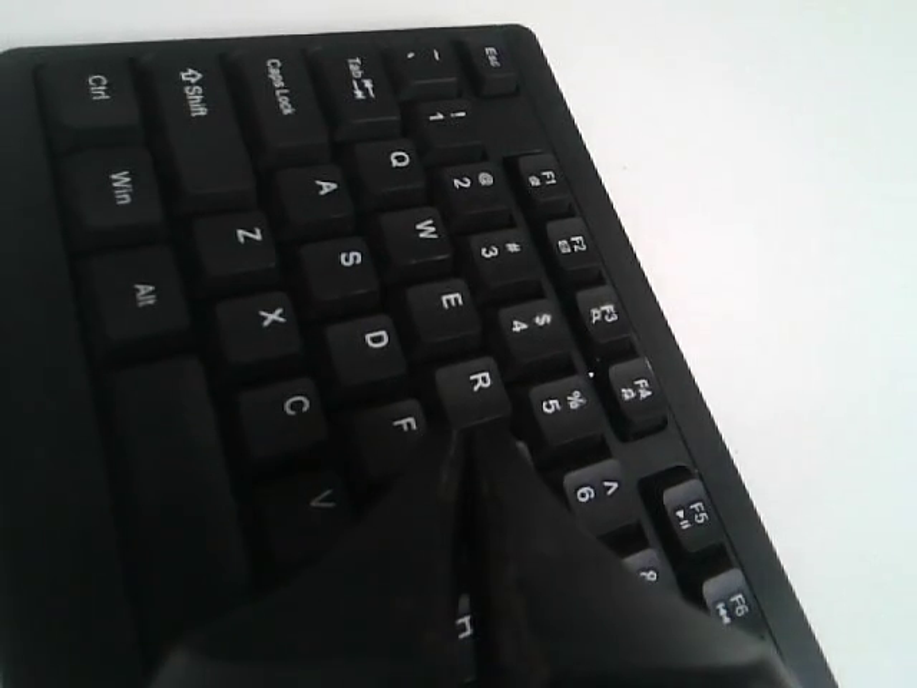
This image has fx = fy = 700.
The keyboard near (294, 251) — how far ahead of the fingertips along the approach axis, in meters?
about 0.045 meters

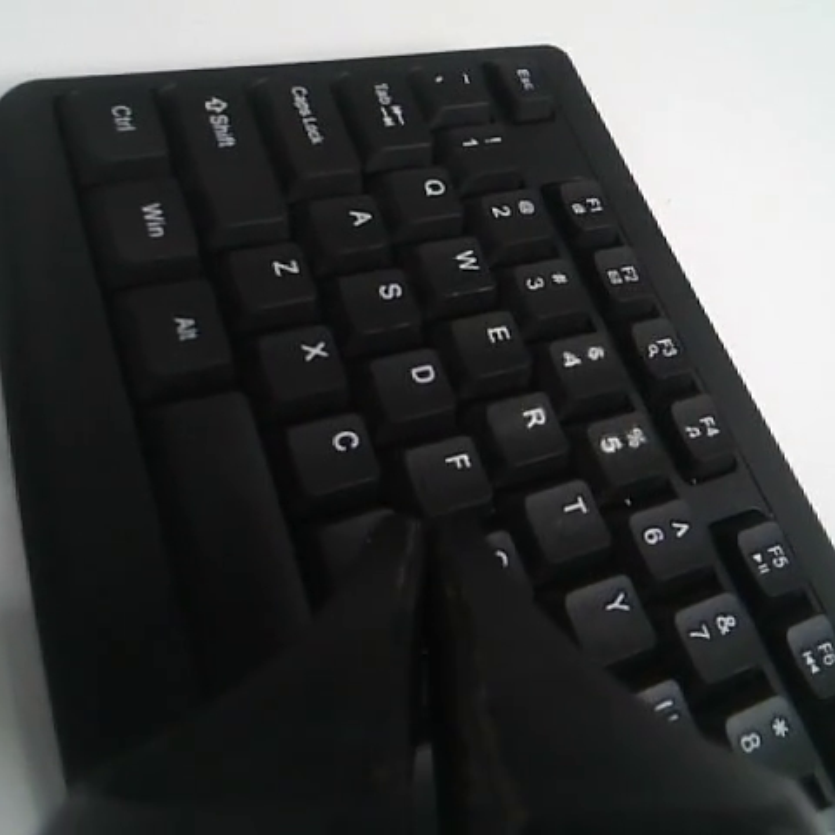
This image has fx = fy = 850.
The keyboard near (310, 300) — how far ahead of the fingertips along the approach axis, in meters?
about 0.061 meters

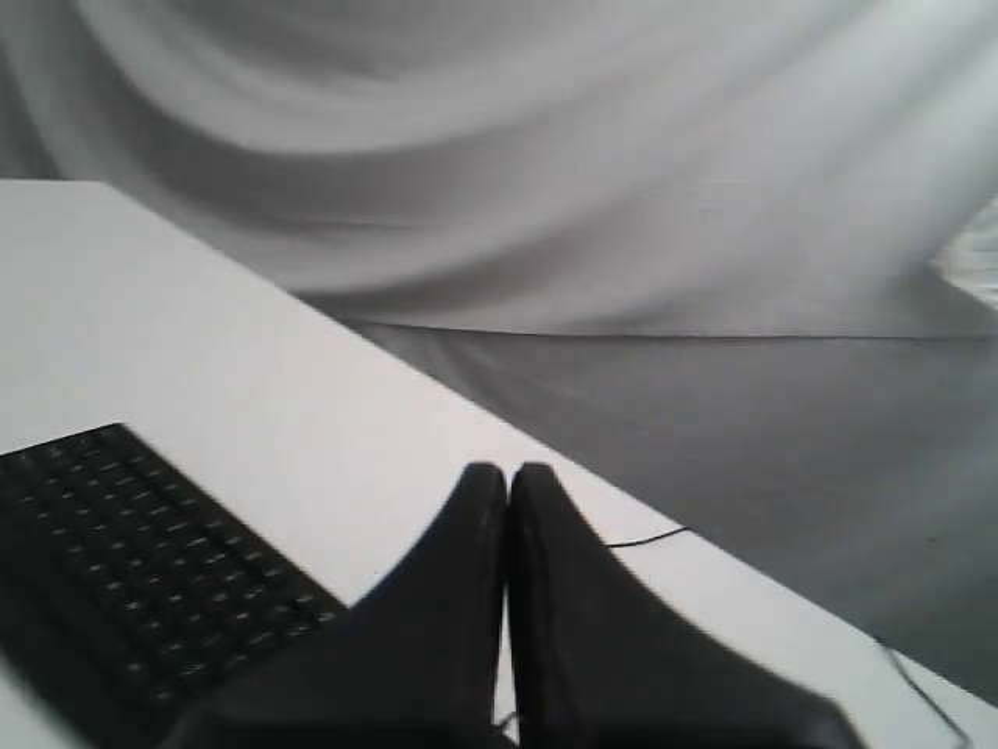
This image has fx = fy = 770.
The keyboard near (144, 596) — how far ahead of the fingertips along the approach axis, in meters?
about 0.249 meters

